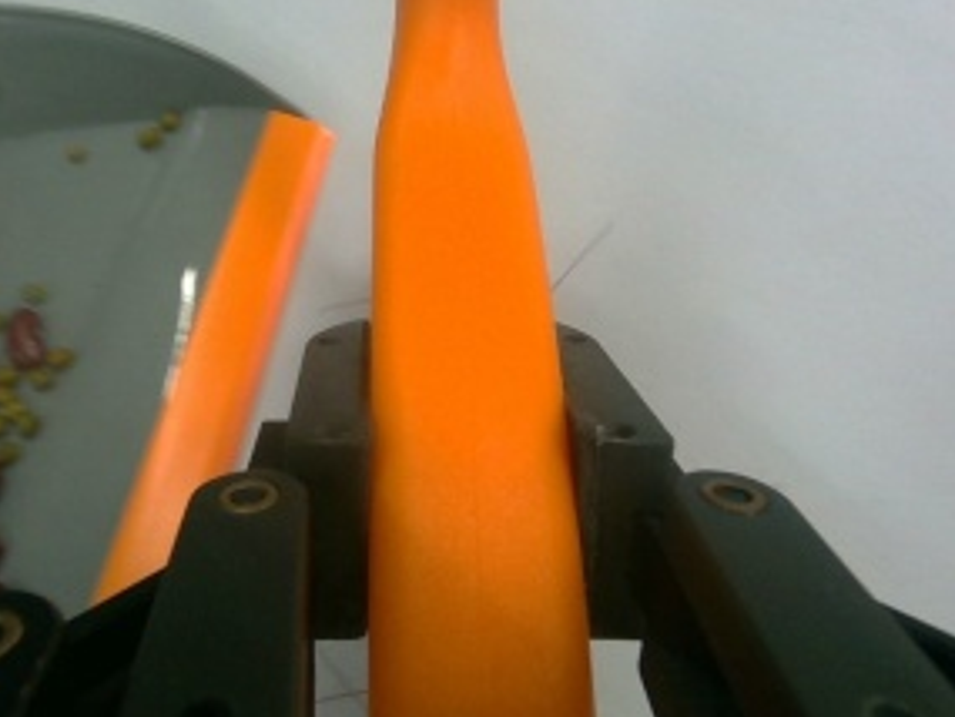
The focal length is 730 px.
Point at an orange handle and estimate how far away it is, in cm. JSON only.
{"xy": [477, 621], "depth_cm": 7.2}
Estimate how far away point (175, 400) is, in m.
0.154
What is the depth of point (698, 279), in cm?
16.7
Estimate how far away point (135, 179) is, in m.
0.191
